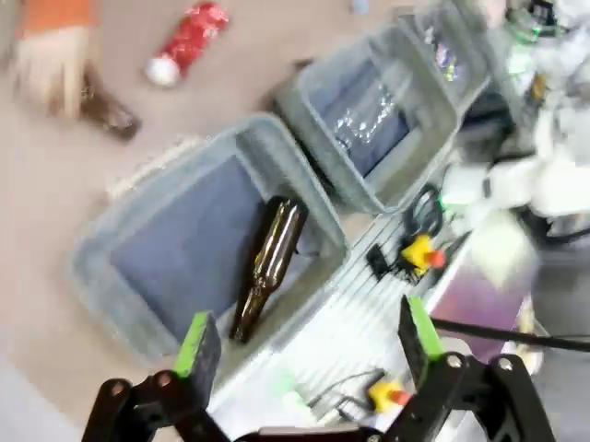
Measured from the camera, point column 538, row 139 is 156.9 cm away.
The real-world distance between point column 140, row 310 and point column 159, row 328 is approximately 3.2 cm.
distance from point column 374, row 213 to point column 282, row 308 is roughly 17.9 cm
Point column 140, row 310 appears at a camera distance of 33.9 cm.
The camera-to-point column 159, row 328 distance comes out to 35.2 cm.
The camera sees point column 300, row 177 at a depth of 40.7 cm.
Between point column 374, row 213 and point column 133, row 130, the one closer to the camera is point column 133, row 130.
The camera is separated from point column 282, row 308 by 43.1 cm.
